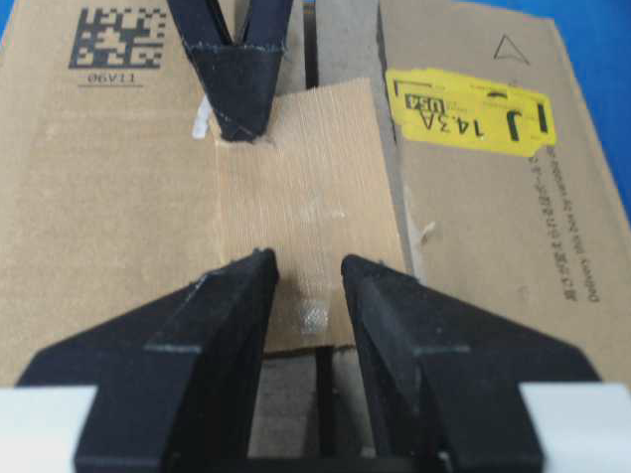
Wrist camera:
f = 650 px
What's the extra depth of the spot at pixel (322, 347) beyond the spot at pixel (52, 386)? The spot at pixel (322, 347) sits 8.5 cm further back.
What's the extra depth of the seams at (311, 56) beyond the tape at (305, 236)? The seams at (311, 56) sits 5.1 cm further back.
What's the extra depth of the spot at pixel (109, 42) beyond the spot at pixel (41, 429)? The spot at pixel (109, 42) sits 14.6 cm further back.
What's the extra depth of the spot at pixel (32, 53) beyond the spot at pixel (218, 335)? The spot at pixel (32, 53) sits 11.7 cm further back.
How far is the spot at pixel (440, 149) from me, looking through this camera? Roughly 21.4 cm from the viewpoint.
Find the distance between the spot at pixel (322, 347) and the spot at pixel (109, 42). Around 13.2 cm.
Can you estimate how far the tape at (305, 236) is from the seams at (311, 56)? About 8.3 cm, straight-line.
